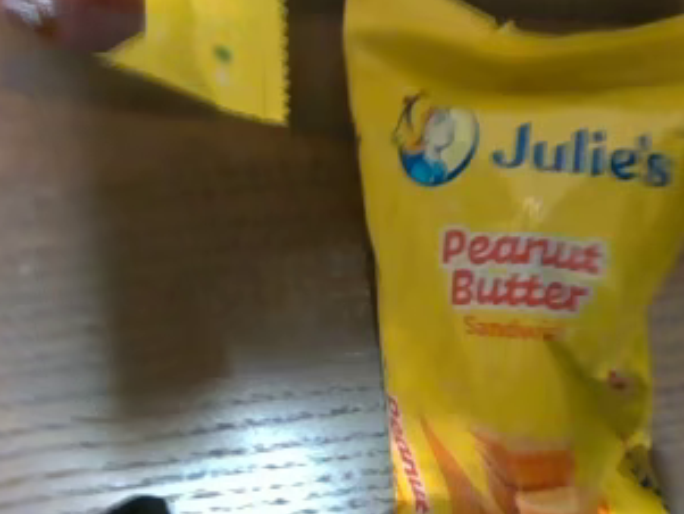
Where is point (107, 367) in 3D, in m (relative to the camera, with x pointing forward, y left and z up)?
(0.129, 0.037, -0.018)

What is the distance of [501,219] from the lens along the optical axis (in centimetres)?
9.4

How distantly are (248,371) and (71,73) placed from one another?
0.054 meters

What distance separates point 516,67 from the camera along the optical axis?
96 millimetres

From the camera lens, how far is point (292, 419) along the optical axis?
13.0 cm

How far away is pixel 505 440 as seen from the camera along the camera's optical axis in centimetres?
9.7

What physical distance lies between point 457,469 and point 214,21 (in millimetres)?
68

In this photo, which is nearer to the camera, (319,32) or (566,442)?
(566,442)

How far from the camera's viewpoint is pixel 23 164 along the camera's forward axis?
0.123m

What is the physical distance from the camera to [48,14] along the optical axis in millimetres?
95

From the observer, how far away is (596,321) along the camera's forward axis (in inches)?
3.70

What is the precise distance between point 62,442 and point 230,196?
5.0 cm

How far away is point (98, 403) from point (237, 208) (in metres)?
0.040

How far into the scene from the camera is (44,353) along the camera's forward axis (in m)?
0.128

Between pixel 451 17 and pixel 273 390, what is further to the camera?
pixel 273 390

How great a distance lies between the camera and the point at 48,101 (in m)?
0.122

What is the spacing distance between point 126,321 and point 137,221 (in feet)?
0.054

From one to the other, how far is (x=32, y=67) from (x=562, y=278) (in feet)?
0.279

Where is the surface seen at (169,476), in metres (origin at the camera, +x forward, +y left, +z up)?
(0.132, 0.029, -0.038)

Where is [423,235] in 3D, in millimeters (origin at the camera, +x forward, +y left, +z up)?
(97, -11, 3)
